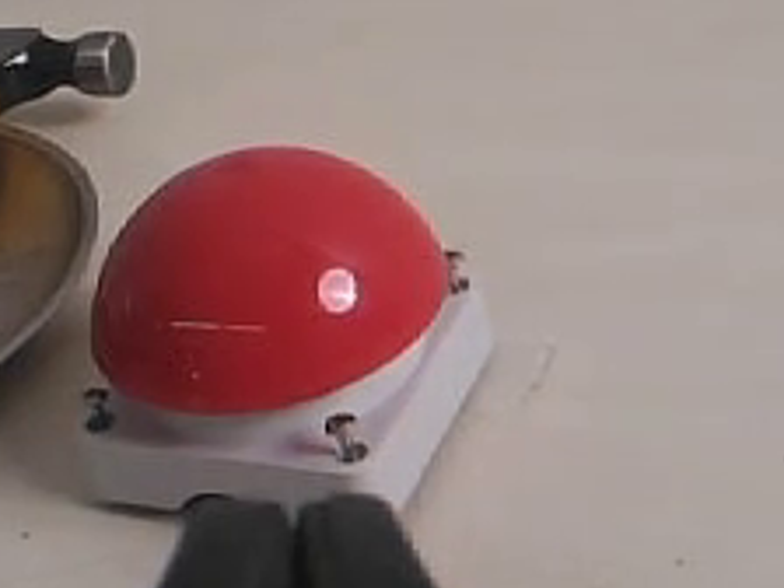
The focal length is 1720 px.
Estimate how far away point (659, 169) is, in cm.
53.8
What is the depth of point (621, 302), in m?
0.482
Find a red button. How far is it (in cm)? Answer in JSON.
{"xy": [274, 274], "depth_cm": 41.7}
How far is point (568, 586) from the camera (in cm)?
39.2
